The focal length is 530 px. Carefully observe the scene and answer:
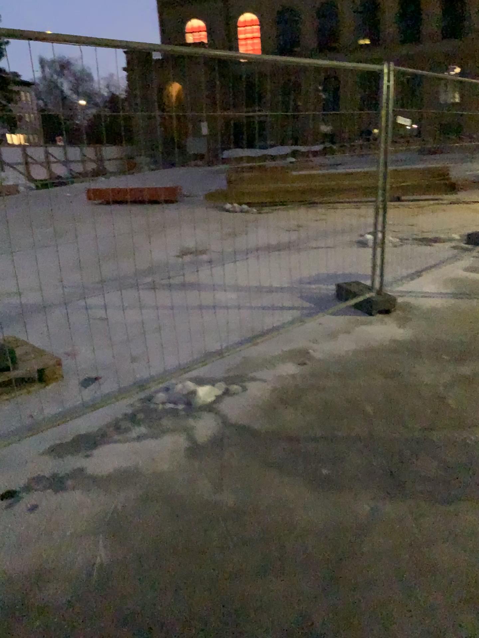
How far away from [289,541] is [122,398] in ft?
4.94

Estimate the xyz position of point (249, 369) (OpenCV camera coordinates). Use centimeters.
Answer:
(8, 39, 361)

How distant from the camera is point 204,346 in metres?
3.99

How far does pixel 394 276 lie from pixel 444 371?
1483 millimetres

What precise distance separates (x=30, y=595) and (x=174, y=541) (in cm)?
53

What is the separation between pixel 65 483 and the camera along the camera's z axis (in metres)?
2.45

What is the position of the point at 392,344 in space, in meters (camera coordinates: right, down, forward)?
(1.13, 0.23, 3.90)

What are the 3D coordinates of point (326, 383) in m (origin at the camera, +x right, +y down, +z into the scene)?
(0.55, 0.45, 3.32)

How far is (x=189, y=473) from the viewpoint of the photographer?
2484 millimetres

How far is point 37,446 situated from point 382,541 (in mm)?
1775

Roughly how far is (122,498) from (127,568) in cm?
42

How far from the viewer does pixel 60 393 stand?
10.7ft

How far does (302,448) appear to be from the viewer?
2.65 meters

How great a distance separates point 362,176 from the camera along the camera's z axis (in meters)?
4.08

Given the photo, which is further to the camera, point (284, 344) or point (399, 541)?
point (284, 344)

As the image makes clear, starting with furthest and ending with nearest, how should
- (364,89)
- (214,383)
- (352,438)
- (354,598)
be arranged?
(364,89) → (214,383) → (352,438) → (354,598)

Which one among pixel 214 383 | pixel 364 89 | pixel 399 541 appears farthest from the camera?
pixel 364 89

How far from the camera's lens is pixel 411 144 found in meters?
4.56

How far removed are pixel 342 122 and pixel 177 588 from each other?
3.17 meters

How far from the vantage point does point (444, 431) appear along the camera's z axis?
8.96ft

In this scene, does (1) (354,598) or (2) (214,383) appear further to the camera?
(2) (214,383)

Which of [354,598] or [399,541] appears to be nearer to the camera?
[354,598]

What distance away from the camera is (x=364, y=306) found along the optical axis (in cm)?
448
